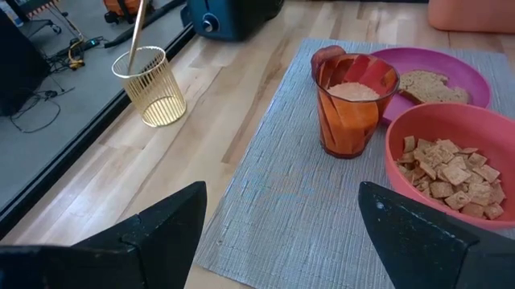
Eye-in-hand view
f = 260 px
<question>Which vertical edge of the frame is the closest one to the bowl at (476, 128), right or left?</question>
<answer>right</answer>
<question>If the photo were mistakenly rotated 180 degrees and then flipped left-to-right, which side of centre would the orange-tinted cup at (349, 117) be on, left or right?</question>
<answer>right</answer>
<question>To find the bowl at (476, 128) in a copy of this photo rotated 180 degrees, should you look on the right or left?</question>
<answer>left</answer>
